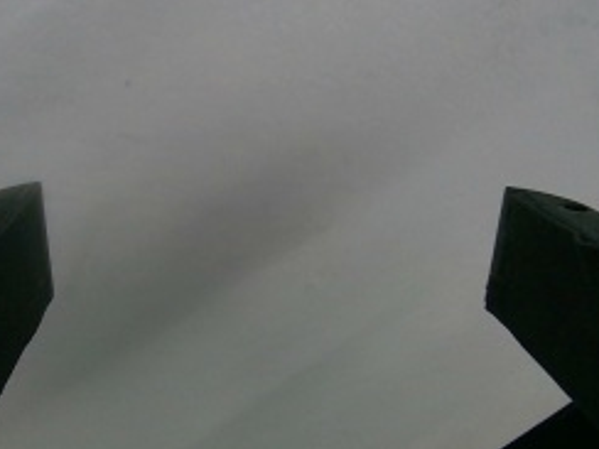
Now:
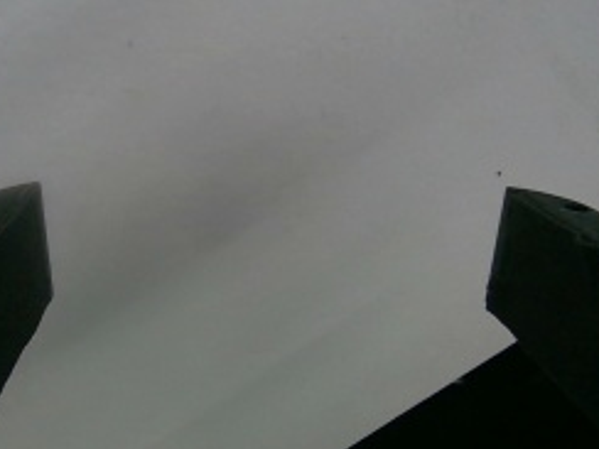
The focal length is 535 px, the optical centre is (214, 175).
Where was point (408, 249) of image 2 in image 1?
[442, 308]
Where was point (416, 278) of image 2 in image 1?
[451, 341]
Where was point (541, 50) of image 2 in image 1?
[587, 85]
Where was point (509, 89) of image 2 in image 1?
[552, 129]
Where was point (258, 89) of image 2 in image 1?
[274, 133]
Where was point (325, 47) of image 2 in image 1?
[349, 85]
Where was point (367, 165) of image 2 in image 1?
[396, 216]
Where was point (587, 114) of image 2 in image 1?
out of view
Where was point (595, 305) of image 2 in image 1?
on the gripper
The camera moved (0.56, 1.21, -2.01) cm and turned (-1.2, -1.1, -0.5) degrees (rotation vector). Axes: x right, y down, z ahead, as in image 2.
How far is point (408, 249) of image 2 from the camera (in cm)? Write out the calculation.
Same point in image 1: (442, 308)
Lens distortion: small
Without the rotation = (442, 308) rotated by (1.2, 1.1, 0.5) degrees = (452, 299)
Disparity in y = 299 - 249 = 50 px
Pixels from centre = 299 - 175 = 124 px
Depth = (focal length * move down - pixels from centre * move ahead) / disparity = (535 * 1.21 - 124 * (-2.01)) / 50 = (647.35 - (-249.24)) / 50 = 896.59 / 50 = 17.9 cm
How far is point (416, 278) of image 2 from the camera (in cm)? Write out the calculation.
Same point in image 1: (451, 341)
Lens distortion: small
Without the rotation = (451, 341) rotated by (1.2, 1.1, 0.5) degrees = (460, 332)
Disparity in y = 332 - 278 = 54 px
Pixels from centre = 332 - 175 = 157 px
Depth = (focal length * move down - pixels from centre * move ahead) / disparity = (535 * 1.21 - 157 * (-2.01)) / 54 = (647.35 - (-315.57)) / 54 = 962.92 / 54 = 17.8 cm
